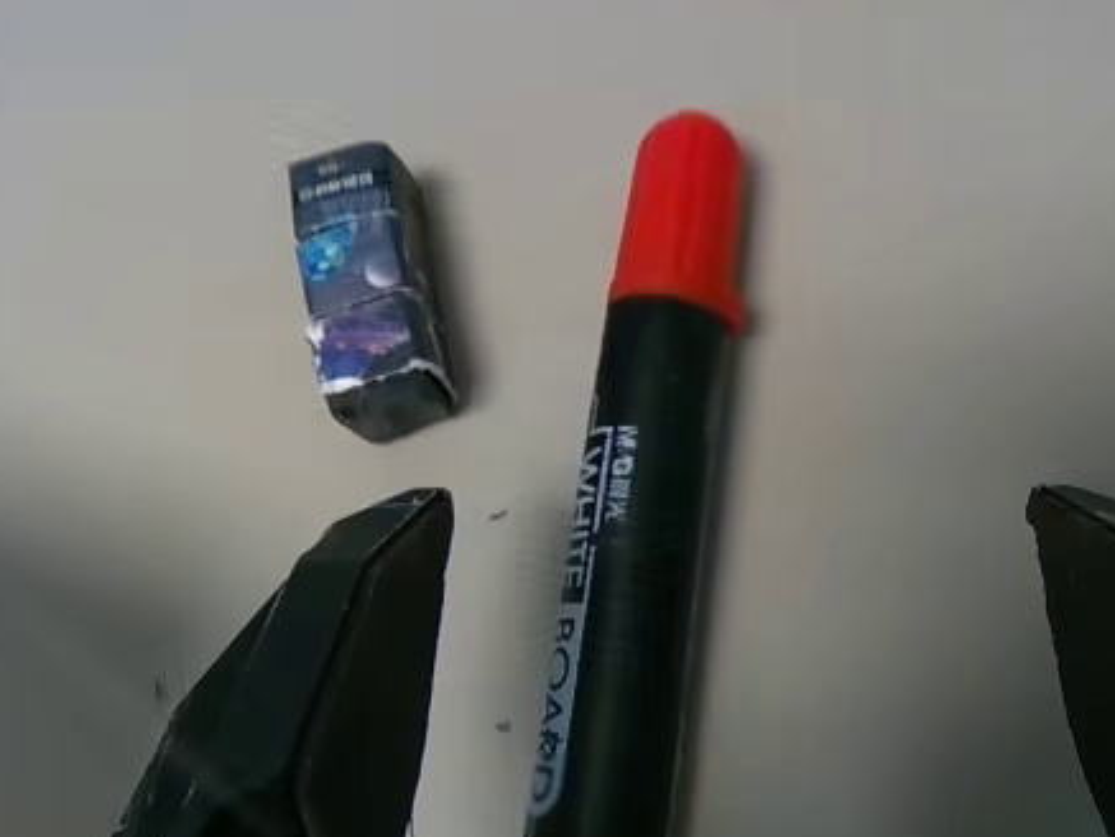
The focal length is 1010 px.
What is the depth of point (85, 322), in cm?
16.1
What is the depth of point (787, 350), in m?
0.15
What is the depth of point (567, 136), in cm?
16.0
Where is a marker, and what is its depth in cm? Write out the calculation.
Position in the image: (641, 519)
Endpoints: (578, 497), (714, 518)
Apparent span = √((714 − 578)² + (518 − 497)²) = 138 px
Real span ≈ 1.9 cm
Depth = focal length × real span ÷ apparent span = 1010 × 1.9 ÷ 138 = 13.9 cm
